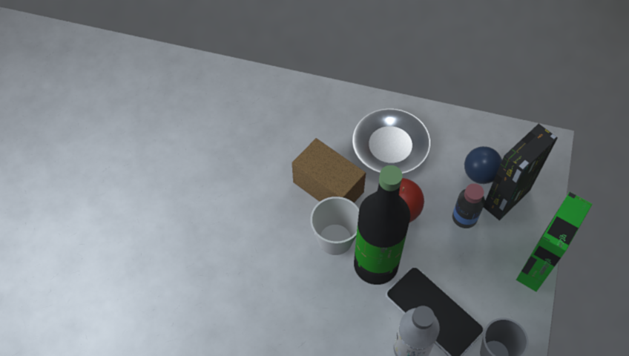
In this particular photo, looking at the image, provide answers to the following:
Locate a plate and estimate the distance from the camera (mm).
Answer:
[391, 140], 1339 mm

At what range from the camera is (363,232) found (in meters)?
1.06

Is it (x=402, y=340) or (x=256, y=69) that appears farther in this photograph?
(x=256, y=69)

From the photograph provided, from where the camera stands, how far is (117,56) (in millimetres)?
1447

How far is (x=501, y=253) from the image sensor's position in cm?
123.0

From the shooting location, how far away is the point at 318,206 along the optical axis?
1195mm

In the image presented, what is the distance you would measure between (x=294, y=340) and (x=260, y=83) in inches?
20.36

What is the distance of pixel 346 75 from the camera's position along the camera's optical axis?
247.1cm

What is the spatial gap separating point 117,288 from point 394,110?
59.0cm

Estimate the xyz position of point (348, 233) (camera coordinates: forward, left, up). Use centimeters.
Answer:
(124.7, -5.8, -9.5)

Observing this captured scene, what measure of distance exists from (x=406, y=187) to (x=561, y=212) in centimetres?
25.4

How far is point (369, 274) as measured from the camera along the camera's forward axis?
1169mm

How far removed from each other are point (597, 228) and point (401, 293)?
1219mm

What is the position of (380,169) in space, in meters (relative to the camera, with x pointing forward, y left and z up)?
(1.296, -0.117, 0.015)

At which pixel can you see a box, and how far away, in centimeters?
(554,241), 105.6 centimeters

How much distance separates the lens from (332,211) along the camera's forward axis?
1226mm

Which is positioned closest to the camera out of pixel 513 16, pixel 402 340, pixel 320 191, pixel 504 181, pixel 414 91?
pixel 402 340

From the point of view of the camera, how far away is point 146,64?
56.60 inches

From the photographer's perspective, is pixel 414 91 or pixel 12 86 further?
pixel 414 91
